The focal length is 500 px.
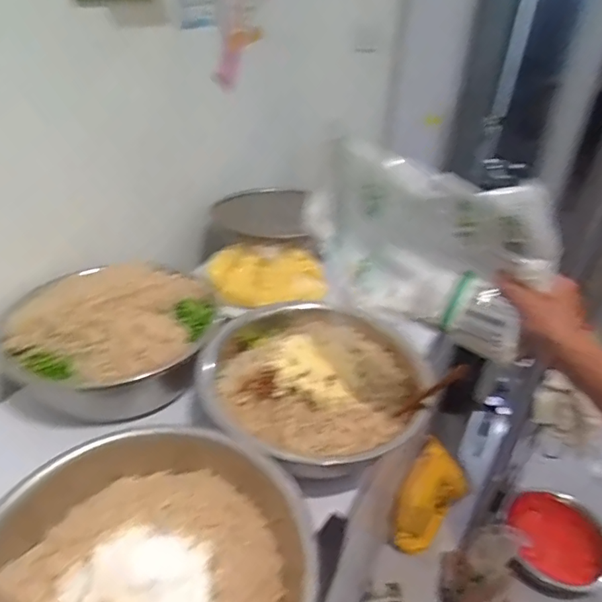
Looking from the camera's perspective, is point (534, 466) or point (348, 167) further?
point (534, 466)

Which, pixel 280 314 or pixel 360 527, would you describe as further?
pixel 360 527

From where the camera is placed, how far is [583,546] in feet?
5.092

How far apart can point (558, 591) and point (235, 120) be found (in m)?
1.700

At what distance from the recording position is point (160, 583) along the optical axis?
0.548 meters

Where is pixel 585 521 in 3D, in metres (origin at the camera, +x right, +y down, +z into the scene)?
(0.899, 0.698, 1.570)

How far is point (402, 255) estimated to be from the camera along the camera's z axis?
638mm

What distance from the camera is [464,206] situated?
0.547 m

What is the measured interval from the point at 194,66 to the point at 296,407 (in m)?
1.043

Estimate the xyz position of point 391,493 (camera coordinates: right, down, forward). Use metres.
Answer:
(0.259, 0.554, 1.426)

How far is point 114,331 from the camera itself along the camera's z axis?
828 mm

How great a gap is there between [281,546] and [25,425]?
0.543 metres

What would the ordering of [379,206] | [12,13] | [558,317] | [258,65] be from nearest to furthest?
[558,317]
[379,206]
[12,13]
[258,65]

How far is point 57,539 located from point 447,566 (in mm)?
1242

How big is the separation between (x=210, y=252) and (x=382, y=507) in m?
0.873

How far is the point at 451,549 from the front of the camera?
4.981 ft

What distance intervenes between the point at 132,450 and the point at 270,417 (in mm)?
214

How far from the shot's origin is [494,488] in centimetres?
137.0

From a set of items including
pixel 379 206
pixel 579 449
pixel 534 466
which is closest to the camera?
pixel 379 206

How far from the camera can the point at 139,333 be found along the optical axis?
805 millimetres

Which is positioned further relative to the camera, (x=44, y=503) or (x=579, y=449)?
(x=579, y=449)

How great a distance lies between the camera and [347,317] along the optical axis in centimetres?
98.3

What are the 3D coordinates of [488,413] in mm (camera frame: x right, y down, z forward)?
(776, 467, 2054)
